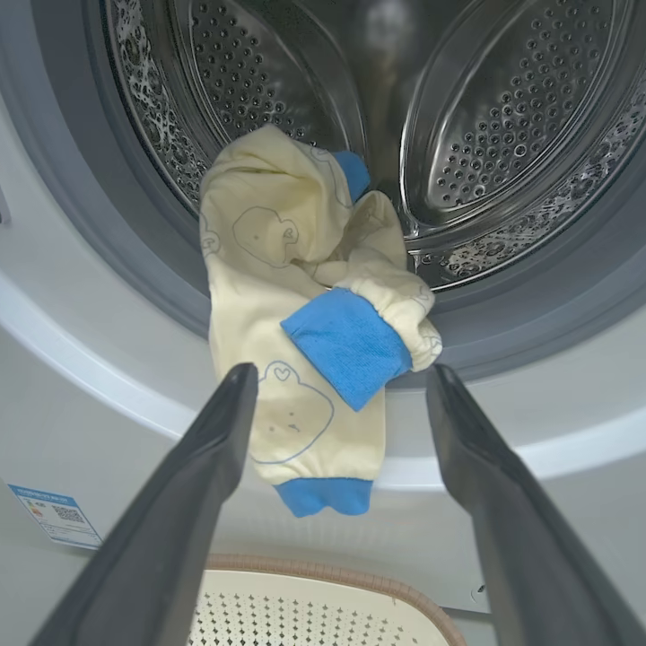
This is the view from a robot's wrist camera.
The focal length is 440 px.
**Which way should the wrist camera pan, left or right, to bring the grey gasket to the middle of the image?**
left

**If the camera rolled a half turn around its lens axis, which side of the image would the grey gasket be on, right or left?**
right

